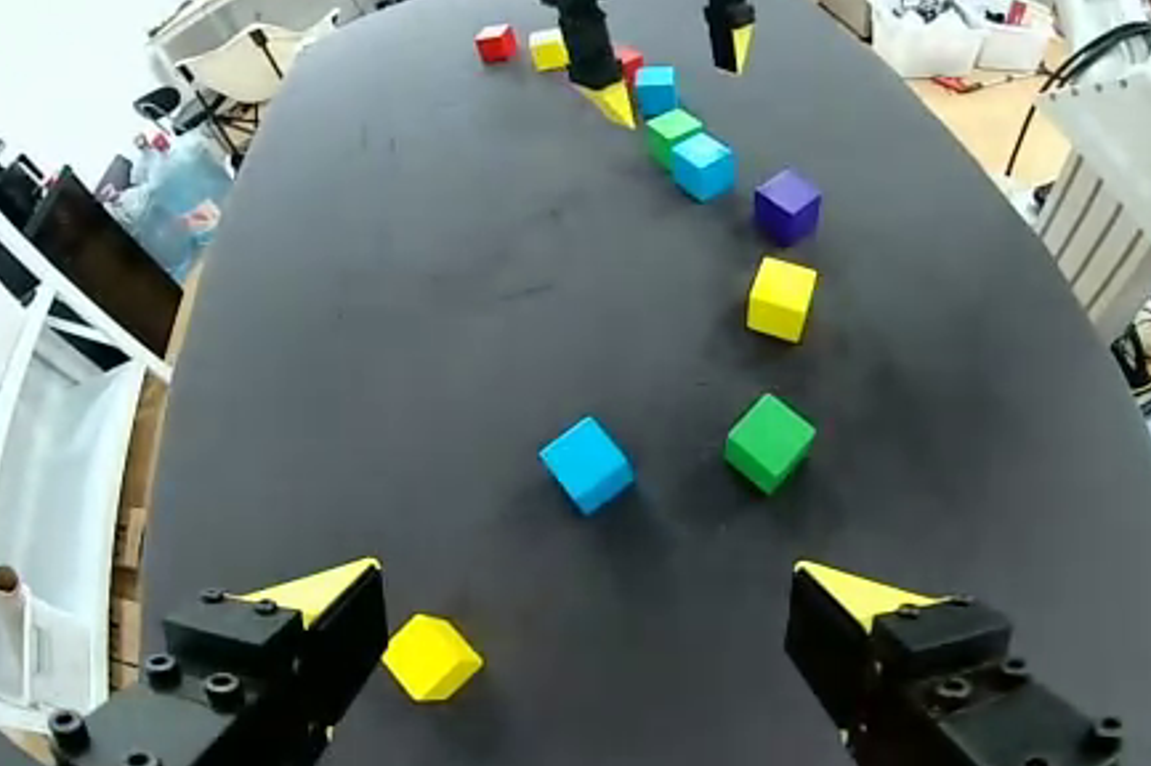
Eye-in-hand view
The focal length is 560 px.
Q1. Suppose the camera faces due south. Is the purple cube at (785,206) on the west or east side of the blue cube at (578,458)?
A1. West

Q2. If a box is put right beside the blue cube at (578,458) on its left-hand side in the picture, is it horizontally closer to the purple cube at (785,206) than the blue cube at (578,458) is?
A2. No

